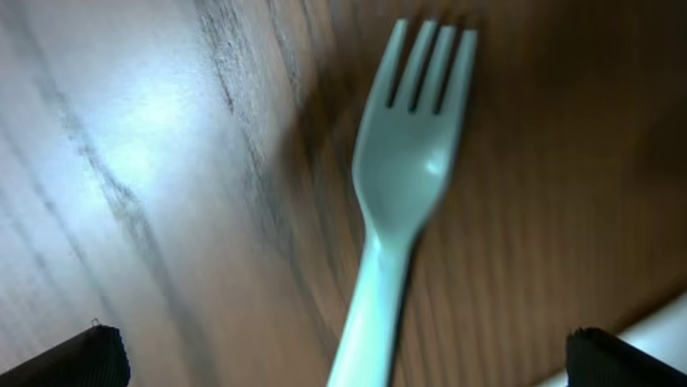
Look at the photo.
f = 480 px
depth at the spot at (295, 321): 0.16 meters
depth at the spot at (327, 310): 0.15 meters
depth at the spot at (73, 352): 0.08 meters
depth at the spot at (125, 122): 0.13 meters
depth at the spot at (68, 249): 0.15 meters
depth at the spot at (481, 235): 0.14 meters
